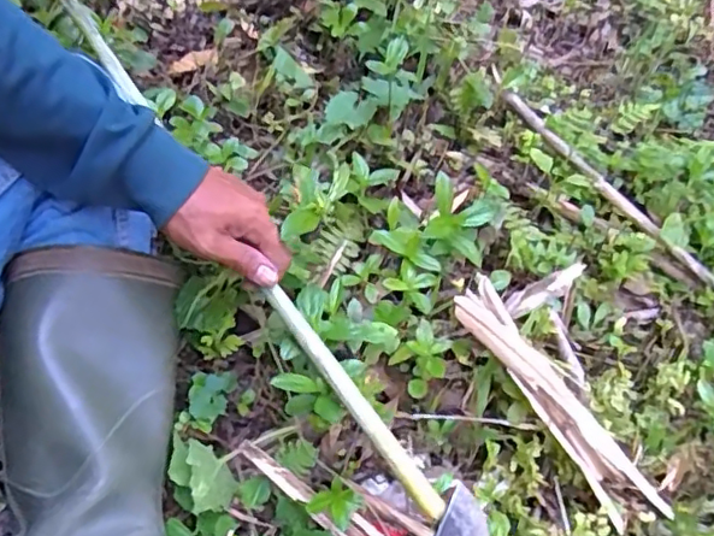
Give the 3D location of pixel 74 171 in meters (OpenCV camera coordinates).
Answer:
(-0.196, -0.067, 0.476)

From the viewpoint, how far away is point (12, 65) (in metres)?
0.436

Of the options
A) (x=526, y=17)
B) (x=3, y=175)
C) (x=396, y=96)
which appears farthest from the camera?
(x=526, y=17)

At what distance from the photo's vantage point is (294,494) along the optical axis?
1.741ft

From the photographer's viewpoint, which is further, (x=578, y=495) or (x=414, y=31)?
(x=414, y=31)

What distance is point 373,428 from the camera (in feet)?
1.584

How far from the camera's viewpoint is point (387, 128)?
75.4 centimetres

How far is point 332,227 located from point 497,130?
247mm

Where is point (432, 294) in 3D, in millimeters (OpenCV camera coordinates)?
(64, 22, 584)

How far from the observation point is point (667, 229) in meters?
0.677

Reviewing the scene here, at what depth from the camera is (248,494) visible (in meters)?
0.557

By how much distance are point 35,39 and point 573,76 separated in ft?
2.332

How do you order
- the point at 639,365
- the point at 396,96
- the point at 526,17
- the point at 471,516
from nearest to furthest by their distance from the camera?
the point at 471,516 → the point at 639,365 → the point at 396,96 → the point at 526,17

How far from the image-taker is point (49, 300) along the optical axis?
54.1 cm

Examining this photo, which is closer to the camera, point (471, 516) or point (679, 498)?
point (471, 516)

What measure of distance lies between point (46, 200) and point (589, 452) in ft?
1.525

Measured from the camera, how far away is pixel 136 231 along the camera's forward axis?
1.910 feet

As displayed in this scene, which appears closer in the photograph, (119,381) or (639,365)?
(119,381)

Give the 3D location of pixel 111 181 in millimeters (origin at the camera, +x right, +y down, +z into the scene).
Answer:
(-174, -61, 488)

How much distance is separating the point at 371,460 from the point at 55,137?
349 mm

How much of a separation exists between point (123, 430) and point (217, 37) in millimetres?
555

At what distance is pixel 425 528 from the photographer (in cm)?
53.8

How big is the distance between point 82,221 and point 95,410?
0.148 m
